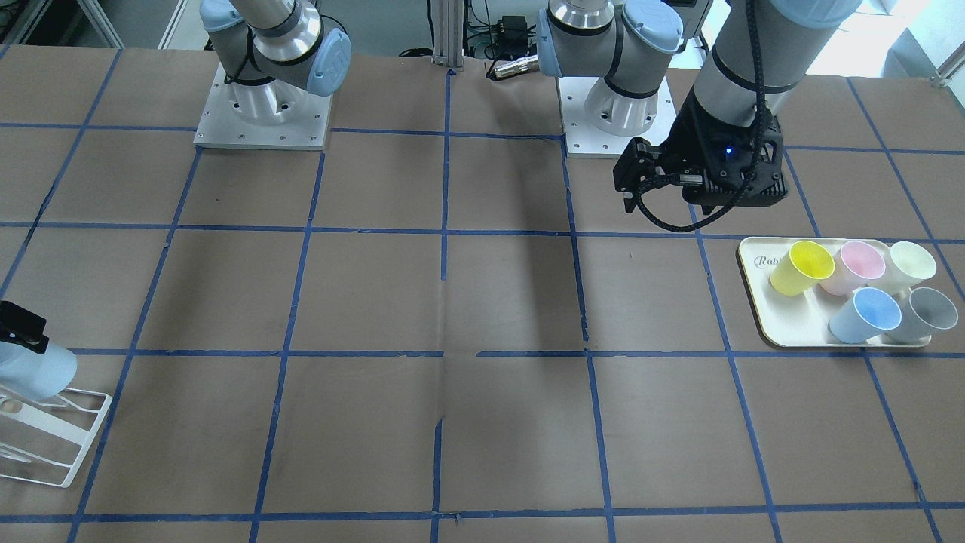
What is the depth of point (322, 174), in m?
1.03
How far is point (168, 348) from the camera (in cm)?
83.5
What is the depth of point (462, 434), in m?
0.79
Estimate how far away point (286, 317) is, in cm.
87.3
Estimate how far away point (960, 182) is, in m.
1.09
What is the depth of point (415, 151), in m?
1.06
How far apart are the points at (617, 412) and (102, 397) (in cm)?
78.4
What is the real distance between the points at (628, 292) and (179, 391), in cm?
74.5
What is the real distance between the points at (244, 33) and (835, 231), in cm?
113.5
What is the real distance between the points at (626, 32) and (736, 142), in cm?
57.6
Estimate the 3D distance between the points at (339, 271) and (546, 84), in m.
0.62
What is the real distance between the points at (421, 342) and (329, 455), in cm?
21.7
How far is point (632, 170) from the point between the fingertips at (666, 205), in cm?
10.4
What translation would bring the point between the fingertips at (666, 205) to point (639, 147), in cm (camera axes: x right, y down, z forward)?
-6.0, -4.5, -9.4
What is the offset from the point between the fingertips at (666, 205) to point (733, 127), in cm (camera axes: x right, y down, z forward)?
0.5, -4.9, -15.4
